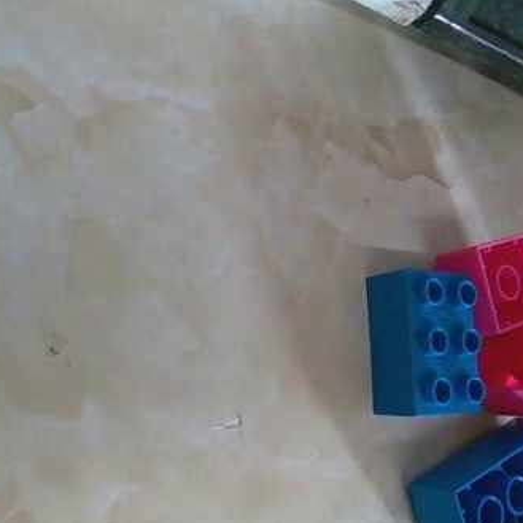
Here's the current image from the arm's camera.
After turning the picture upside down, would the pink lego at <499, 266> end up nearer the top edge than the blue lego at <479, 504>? No
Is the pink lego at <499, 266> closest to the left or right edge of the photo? Right
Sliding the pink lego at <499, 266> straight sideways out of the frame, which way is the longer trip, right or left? Left
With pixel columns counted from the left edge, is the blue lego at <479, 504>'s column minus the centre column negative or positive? Positive
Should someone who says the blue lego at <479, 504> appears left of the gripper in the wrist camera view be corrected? Yes
